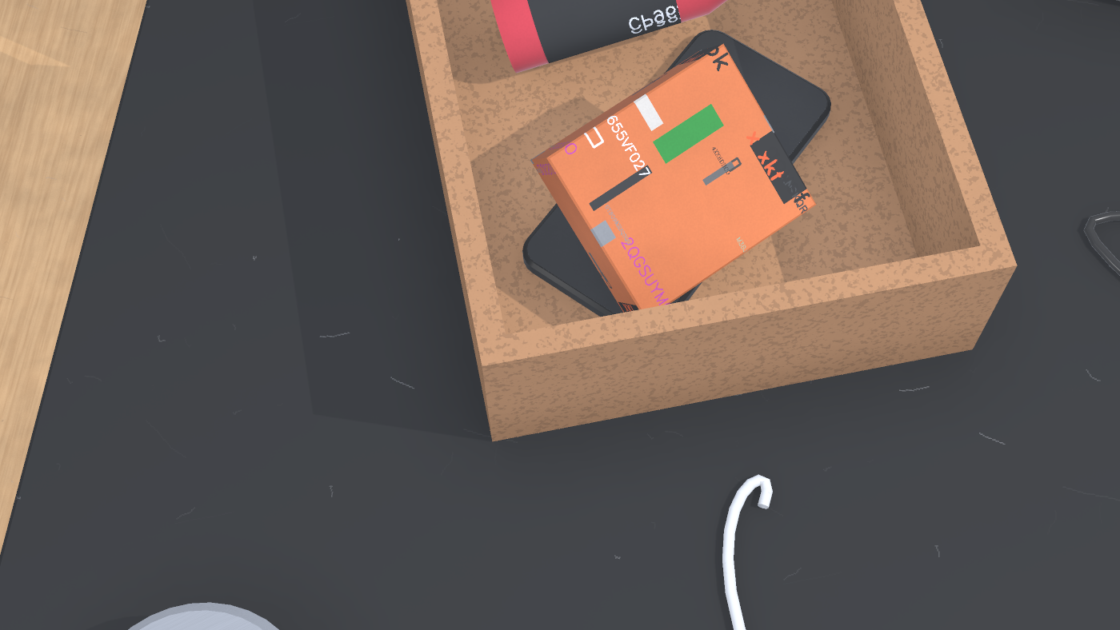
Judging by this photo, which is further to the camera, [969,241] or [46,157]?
[46,157]

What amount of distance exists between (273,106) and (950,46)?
0.304m

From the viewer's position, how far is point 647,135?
62.7 cm

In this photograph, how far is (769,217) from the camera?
0.641 m

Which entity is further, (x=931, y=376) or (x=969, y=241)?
(x=931, y=376)

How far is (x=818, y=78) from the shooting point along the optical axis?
0.717 metres

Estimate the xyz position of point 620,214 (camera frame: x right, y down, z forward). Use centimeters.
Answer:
(2.3, -3.9, 62.6)

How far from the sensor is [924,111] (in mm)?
634

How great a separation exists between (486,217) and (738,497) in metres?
0.162

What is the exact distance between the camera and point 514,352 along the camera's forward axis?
1.910 ft

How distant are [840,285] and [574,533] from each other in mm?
142

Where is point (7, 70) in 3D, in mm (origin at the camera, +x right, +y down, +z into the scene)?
(-590, -261, 1727)

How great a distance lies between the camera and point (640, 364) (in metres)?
0.607

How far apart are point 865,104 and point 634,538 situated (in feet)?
0.733

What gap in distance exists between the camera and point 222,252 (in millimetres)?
686

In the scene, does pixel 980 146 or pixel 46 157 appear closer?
pixel 980 146

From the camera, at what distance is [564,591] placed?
62.1 cm

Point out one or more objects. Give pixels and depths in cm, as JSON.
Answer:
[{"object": "box", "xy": [674, 181], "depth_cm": 63.1}]
